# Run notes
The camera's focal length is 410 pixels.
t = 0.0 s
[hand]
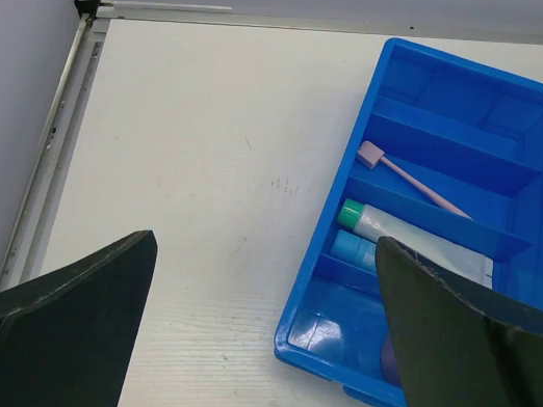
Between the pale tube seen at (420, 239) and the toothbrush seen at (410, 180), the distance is 7.4 cm.
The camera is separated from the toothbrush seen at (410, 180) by 43.5 cm.
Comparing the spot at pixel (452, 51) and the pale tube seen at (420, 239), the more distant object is the spot at pixel (452, 51).
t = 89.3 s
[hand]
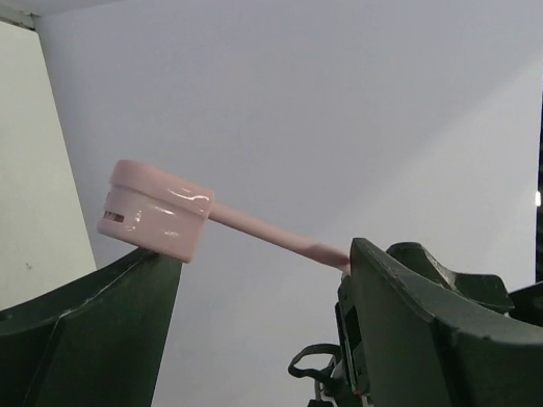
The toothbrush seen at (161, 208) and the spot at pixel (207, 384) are 91.3 cm apart.
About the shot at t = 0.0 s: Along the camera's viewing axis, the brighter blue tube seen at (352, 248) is 37.9 cm out.
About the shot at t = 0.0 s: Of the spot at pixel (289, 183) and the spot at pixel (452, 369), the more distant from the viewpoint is the spot at pixel (289, 183).
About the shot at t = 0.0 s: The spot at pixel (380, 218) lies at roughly 39.3 cm from the camera.
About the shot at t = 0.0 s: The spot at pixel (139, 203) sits 42.7 cm from the camera.
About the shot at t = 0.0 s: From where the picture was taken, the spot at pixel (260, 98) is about 49.3 cm away.
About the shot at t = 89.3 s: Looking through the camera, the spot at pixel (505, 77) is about 76.6 cm away.
